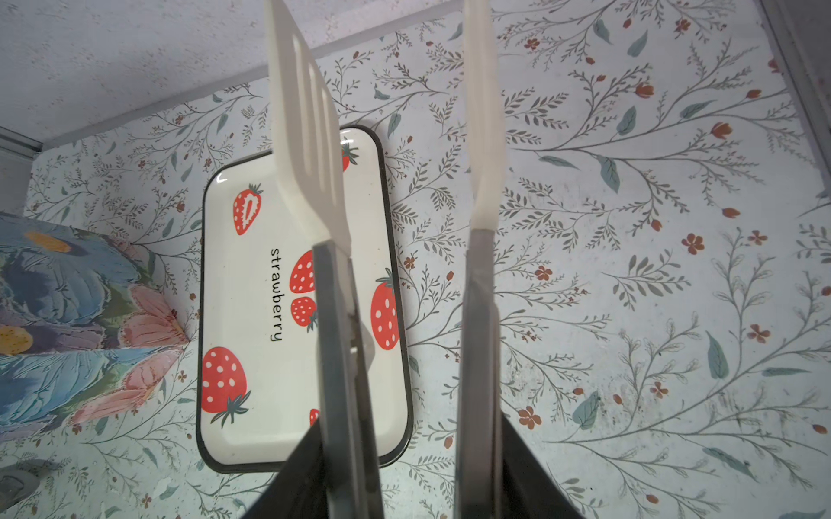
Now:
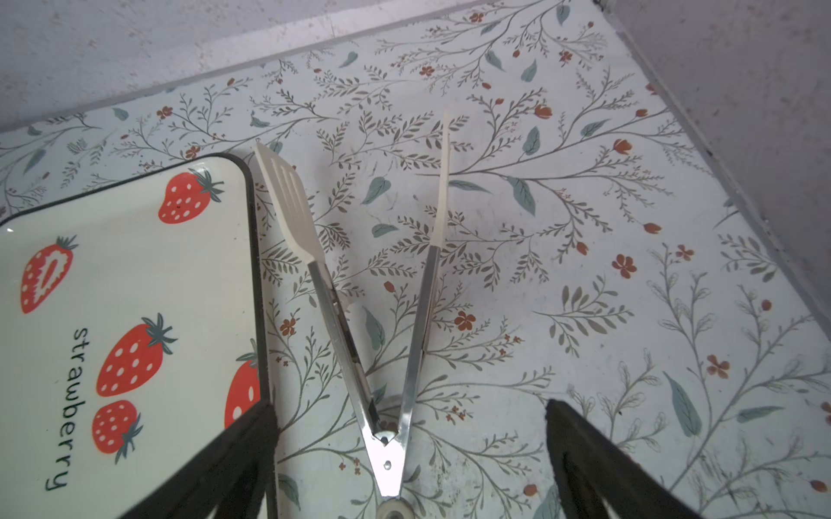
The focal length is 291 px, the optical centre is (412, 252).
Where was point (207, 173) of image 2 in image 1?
[345, 140]
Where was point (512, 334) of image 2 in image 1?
[580, 288]
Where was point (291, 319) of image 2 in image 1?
[411, 258]
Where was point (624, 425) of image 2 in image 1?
[661, 363]
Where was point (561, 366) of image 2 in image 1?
[617, 315]
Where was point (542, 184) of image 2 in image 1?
[629, 164]
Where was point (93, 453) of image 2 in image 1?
[294, 325]
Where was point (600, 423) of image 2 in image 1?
[642, 358]
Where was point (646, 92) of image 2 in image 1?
[766, 69]
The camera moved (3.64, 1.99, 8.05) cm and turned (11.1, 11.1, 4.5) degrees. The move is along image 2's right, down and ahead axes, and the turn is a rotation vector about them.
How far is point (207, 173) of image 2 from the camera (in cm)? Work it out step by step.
Match in image 1: (345, 140)
Lens distortion: small
With the camera's turn undone = (345, 140) rotated by (-11.1, -11.1, -4.5) degrees = (281, 204)
Disparity in x = 281 - 207 = 74 px
Pixels from centre = 281 - 412 = -131 px
Depth = (focal length * move right - pixels from centre * move ahead) / disparity = (291 * 3.64 - (-131) * 8.05) / 74 = (1059.24 - (-1054.55)) / 74 = 2113.79 / 74 = 28.6 cm
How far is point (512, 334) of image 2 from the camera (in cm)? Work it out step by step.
Match in image 1: (580, 288)
Lens distortion: small
With the camera's turn undone = (580, 288) rotated by (-11.1, -11.1, -4.5) degrees = (520, 331)
Disparity in x = 520 - 512 = 8 px, too small to triangulate
Depth by eye: about 21.2 cm
